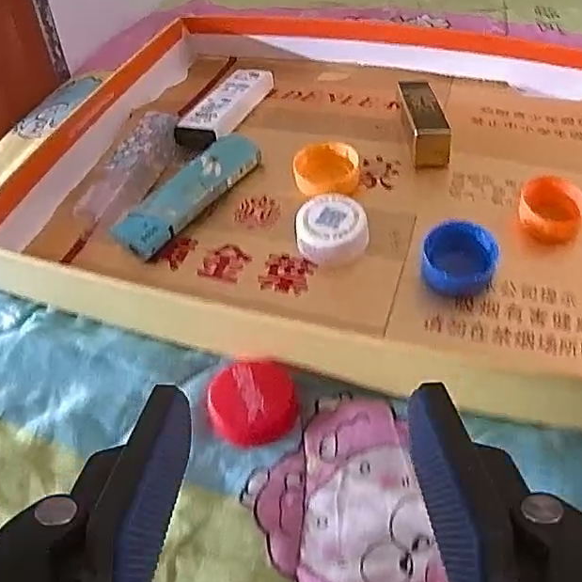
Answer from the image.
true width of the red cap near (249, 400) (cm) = 3.0
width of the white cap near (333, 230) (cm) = 3.0
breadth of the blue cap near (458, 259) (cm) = 3.1
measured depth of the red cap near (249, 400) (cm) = 18.6
